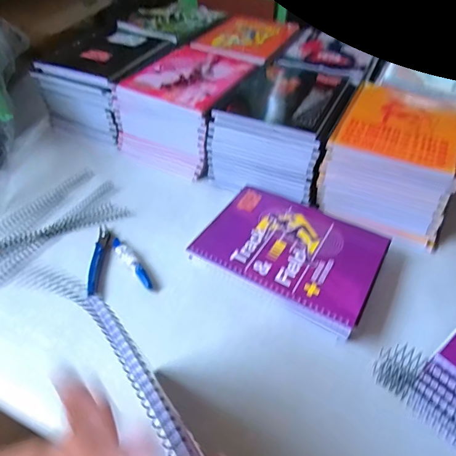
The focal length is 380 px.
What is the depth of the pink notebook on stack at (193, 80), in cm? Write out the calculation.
Edges: (116, 92), (253, 66)
Physical size ≈ 22.0 cm
Apparent size = sqrt((253 - 116)^2 + (92 - 66)^2) = 139 px
Depth = focal length * physical size / apparent size = 380 * 22.0 / 139 = 60.1 cm
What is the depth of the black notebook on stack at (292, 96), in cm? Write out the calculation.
Edges: (212, 118), (354, 88)
Physical size ≈ 21.7 cm
Apparent size = sqrt((354 - 212)^2 + (118 - 88)^2) = 145 px
Depth = focal length * physical size / apparent size = 380 * 21.7 / 145 = 56.9 cm
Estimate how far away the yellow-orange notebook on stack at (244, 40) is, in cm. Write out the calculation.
Edges: (190, 45), (298, 26)
Physical size ≈ 21.1 cm
Apparent size = sqrt((298 - 190)^2 + (45 - 26)^2) = 110 px
Depth = focal length * physical size / apparent size = 380 * 21.1 / 110 = 72.9 cm
